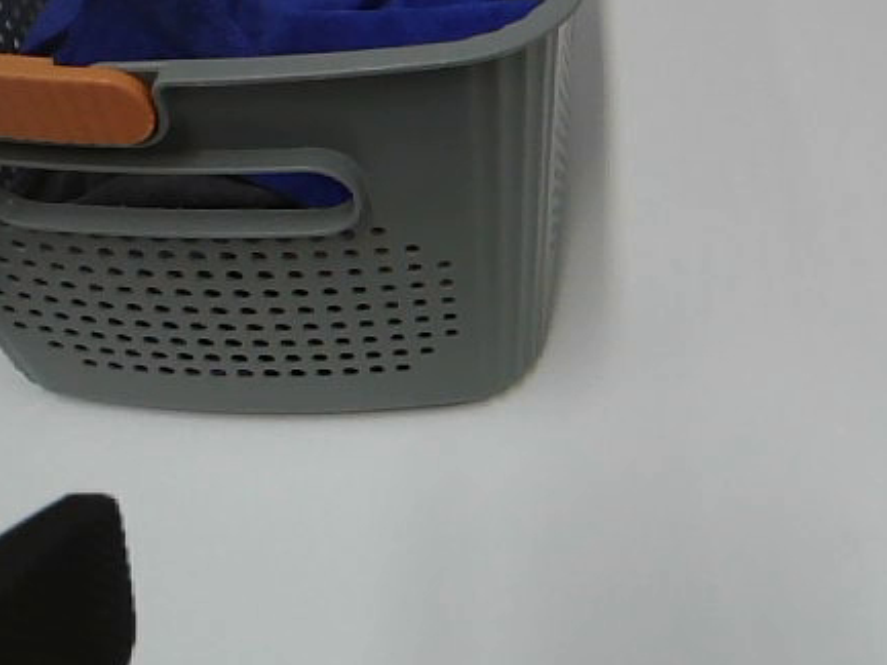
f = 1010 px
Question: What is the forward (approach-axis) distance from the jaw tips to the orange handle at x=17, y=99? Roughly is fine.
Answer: 18 centimetres

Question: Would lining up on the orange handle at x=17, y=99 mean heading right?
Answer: no

